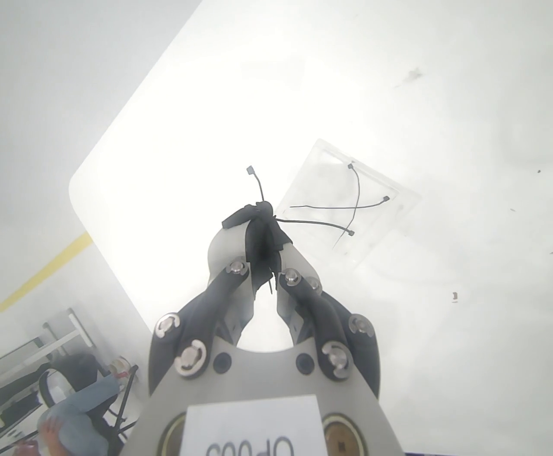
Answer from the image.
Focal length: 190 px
[request] Could you figure out which of the point at 92,227 and the tabletop at 388,87 is farther away? Tell me briefly.
[reply] The point at 92,227, I'd say.
[request] Could you figure out which of the point at 381,144 and the point at 368,261 is farther away? Tell me briefly.
[reply] The point at 368,261, I'd say.
[request] Could you figure out which of the point at 75,182 and the point at 373,225 is farther away? Tell me briefly.
[reply] The point at 75,182, I'd say.
[request] Could you figure out which of the point at 459,12 and the point at 245,51 is farther away? Tell me briefly.
[reply] The point at 245,51, I'd say.
[request] dist the point at 75,182 to the tabletop at 388,87? Tell me briefly.
[reply] roughly 51.2 centimetres
[request] what is distance between the point at 368,261 and the point at 92,227
Tell me briefly.
[reply] Looks like 48.1 centimetres.
